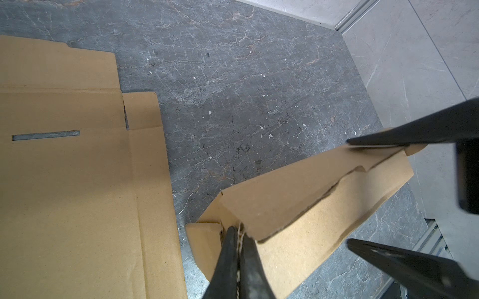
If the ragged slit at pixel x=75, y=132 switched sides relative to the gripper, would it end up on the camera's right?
yes
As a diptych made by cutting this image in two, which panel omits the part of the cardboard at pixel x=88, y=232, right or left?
right
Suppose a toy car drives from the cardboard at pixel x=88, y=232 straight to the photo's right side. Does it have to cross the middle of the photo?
yes
